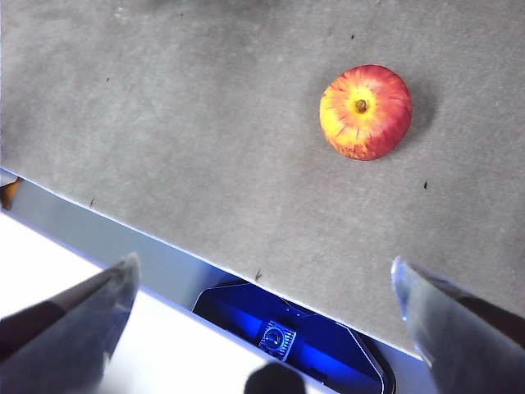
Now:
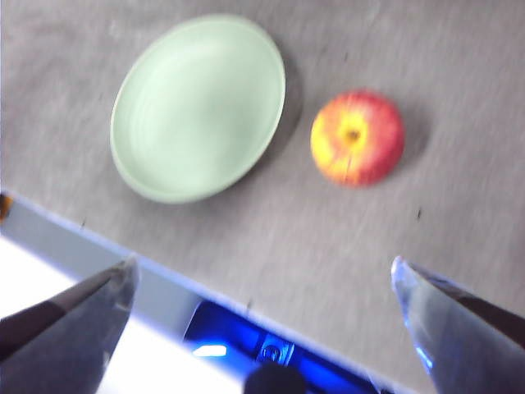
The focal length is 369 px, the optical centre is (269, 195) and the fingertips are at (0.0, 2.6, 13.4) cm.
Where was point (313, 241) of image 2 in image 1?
[321, 213]
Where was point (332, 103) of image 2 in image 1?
[340, 77]
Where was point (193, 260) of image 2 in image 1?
[201, 234]
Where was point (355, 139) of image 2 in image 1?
[363, 112]
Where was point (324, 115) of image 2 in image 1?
[332, 88]
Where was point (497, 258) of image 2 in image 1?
[501, 227]
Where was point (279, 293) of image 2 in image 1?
[287, 264]
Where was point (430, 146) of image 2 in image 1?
[436, 119]
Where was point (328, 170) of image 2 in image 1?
[336, 142]
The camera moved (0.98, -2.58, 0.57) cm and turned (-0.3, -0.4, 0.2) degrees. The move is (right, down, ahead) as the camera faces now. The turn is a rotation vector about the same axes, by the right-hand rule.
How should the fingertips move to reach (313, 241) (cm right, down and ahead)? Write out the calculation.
Match in image 1: (321, 213)
Lens distortion: small
Corrected for the turn = (321, 213) rotated by (0.3, 0.4, -0.2) degrees = (324, 211)
Parallax in y = 211 − 241 = -30 px
Pixels from centre = 211 − 195 = 16 px
Depth = (focal length × move down − pixels from centre × move ahead) / parallax = (369 × (-2.58) − 16 × 0.57) / (-30) = (-952.02 − 9.12) / (-30) = -961.14 / (-30) = 32.0 cm
Right of the camera = (x − centre x) × depth / focal length = (313 − 269) × 32.0 / 369 = 3.8 cm
Down from the camera = (y − centre y) × depth / focal length = (241 − 195) × 32.0 / 369 = 4.0 cm
Offset = (right, down, depth) − fingertips = (3.8, 4.0, 32.0) − (0.0, 2.6, 13.4) = (3.8, 1.4, 18.6) cm
Between the fingers? no
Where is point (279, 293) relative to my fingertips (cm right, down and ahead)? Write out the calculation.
Match in image 1: (287, 264)
Lens distortion: small
Corrected for the turn = (287, 264) rotated by (0.3, 0.4, -0.2) degrees = (290, 262)
Parallax in y = 262 − 293 = -31 px
Pixels from centre = 262 − 195 = 67 px
Depth = (focal length × move down − pixels from centre × move ahead) / parallax = (369 × (-2.58) − 67 × 0.57) / (-31) = (-952.02 − 38.19) / (-31) = -990.21 / (-31) = 31.9 cm
Right of the camera = (x − centre x) × depth / focal length = (279 − 269) × 31.9 / 369 = 0.9 cm
Down from the camera = (y − centre y) × depth / focal length = (293 − 195) × 31.9 / 369 = 8.5 cm
Offset = (right, down, depth) − fingertips = (0.9, 8.5, 31.9) − (0.0, 2.6, 13.4) = (0.9, 5.9, 18.5) cm
Between the fingers? no
